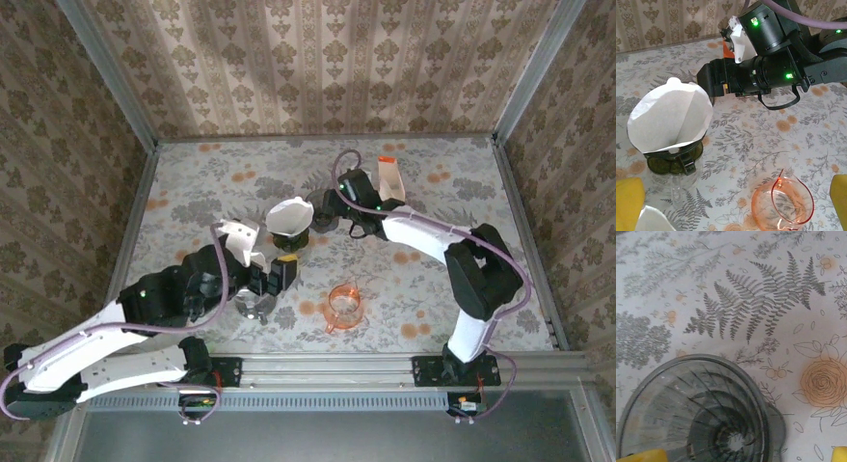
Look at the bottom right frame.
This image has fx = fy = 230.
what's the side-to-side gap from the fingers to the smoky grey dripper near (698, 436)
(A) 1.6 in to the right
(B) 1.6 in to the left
B
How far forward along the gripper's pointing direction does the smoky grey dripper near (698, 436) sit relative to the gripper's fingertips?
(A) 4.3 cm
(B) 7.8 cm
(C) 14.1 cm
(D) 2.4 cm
B
